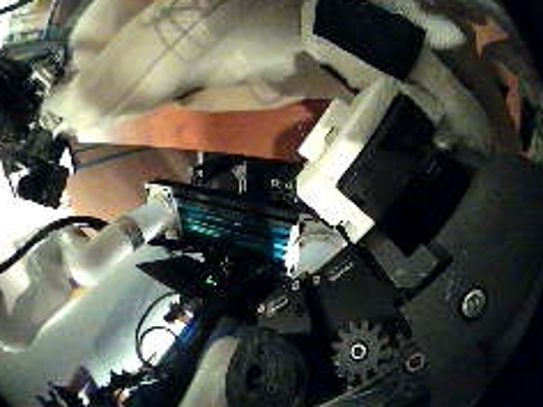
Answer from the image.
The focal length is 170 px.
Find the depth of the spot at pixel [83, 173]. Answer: 1.731 meters from the camera.
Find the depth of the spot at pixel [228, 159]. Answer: 0.596 meters from the camera.
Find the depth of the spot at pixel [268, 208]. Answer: 0.380 meters from the camera.
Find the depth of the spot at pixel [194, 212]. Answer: 0.445 meters from the camera.
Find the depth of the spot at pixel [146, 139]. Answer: 0.322 meters from the camera.
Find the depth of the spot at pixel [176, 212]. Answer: 0.457 meters from the camera.
